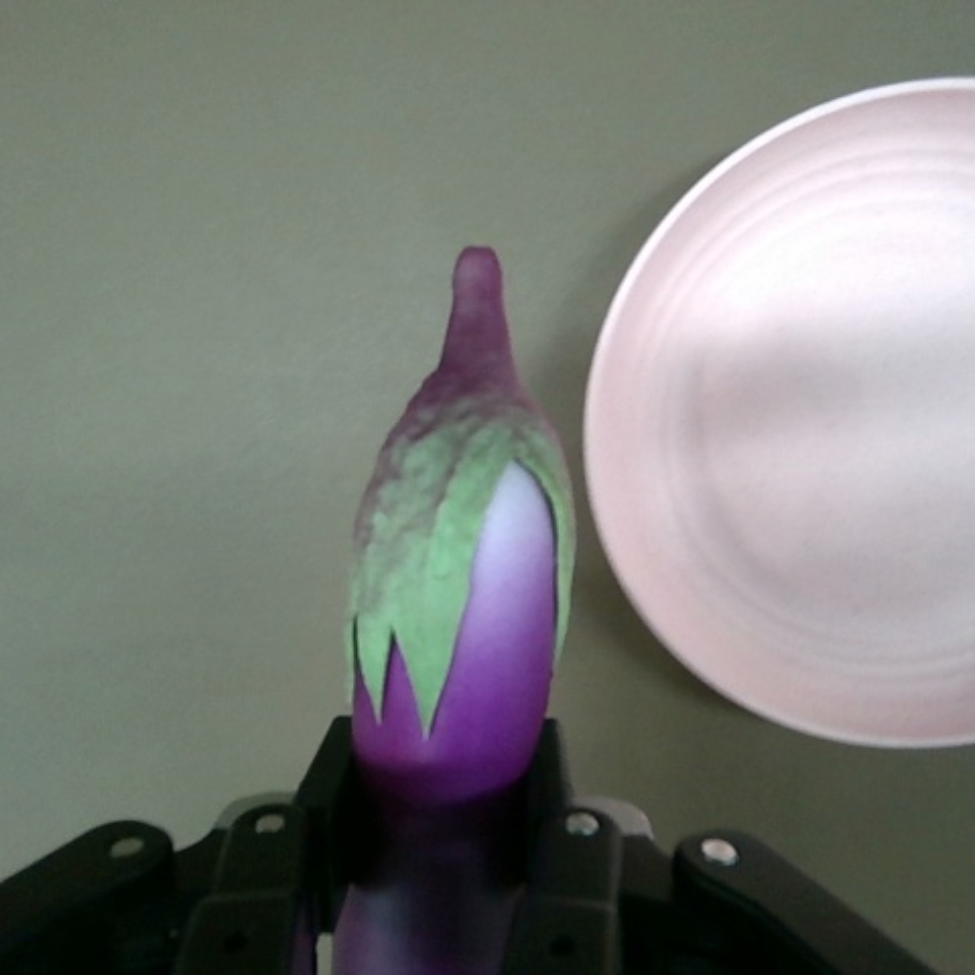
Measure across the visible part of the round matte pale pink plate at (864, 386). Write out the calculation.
Real size ~ 19.3 cm
Edge pixels: (861, 94), (861, 742)
Apparent size = 742 - 94 = 648 px
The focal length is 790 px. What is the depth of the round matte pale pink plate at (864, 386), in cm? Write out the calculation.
Depth = focal length * real size / apparent size = 790 * 19.3 / 648 = 23.5 cm
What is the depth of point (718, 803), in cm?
28.5
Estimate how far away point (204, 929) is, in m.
0.087
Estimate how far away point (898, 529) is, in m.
0.258
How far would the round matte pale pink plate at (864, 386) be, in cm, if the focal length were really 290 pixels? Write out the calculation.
Depth = focal length * real size / apparent size = 290 * 19.3 / 648 = 8.6 cm
